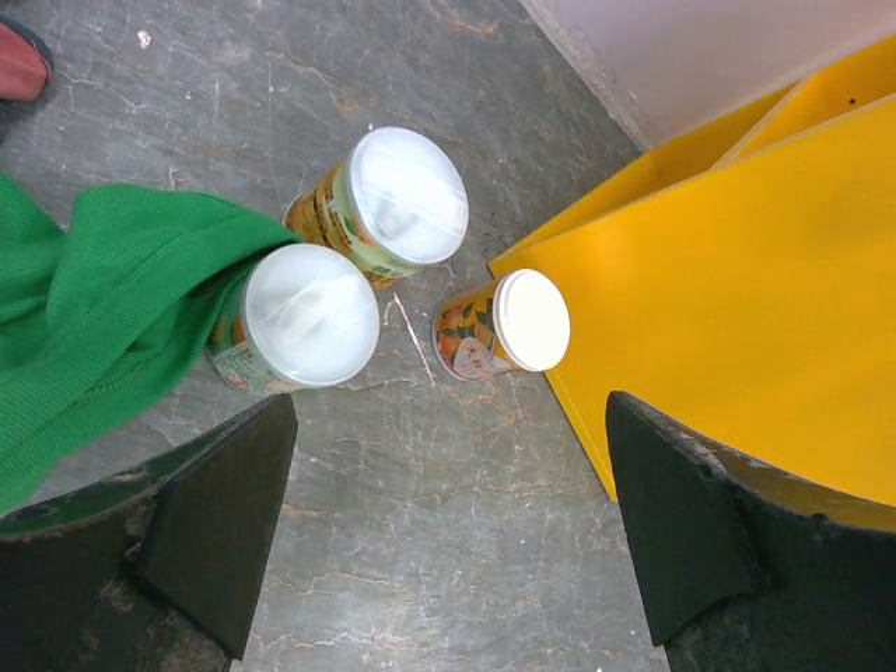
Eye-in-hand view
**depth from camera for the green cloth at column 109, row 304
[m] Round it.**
0.22

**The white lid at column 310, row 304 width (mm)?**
66

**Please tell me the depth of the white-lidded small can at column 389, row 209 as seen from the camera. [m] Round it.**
0.28

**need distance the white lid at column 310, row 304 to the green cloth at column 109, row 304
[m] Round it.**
0.08

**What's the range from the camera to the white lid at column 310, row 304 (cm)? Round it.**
25

